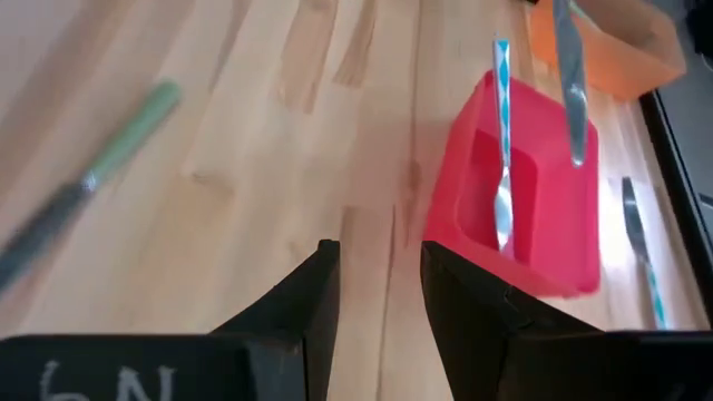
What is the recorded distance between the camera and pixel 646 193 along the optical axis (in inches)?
17.02

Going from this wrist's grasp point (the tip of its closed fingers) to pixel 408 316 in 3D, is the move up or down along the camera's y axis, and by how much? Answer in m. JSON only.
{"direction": "down", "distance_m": 0.074}

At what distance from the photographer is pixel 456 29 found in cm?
45.5

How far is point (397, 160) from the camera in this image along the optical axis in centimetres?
34.0

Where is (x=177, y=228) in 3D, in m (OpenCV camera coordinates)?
(-0.125, 0.022, 0.255)

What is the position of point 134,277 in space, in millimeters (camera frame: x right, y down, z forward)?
(-143, 52, 234)

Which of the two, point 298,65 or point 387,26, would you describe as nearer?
point 298,65

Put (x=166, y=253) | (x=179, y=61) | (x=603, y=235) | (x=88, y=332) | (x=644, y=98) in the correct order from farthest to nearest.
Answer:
(x=644, y=98) > (x=603, y=235) > (x=179, y=61) > (x=166, y=253) > (x=88, y=332)

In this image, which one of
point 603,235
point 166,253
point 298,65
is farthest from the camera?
point 603,235

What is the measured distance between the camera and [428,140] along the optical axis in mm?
362

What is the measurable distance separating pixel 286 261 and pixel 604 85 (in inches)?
19.33

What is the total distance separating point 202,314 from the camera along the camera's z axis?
23.7 cm

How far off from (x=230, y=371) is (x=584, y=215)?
340mm

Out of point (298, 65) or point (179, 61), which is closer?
point (179, 61)

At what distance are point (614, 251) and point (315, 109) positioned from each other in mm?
340

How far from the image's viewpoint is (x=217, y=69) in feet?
1.055

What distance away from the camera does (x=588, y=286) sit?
268 millimetres

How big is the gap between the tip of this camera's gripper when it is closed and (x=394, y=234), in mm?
199

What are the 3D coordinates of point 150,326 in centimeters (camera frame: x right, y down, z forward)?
(-12.8, 8.1, 22.6)

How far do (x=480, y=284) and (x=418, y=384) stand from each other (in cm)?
21.7

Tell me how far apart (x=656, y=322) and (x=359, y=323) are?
301 mm

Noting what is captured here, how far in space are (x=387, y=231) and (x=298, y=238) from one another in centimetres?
7.6

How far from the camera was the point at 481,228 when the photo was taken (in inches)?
13.21

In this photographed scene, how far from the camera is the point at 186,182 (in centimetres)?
27.1

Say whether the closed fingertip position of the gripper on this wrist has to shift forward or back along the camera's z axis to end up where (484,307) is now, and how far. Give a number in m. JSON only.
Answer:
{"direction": "back", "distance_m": 0.040}

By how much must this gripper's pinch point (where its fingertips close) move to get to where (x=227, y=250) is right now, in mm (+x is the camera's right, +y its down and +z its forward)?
(-101, 19, 151)

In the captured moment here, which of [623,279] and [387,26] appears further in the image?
[387,26]
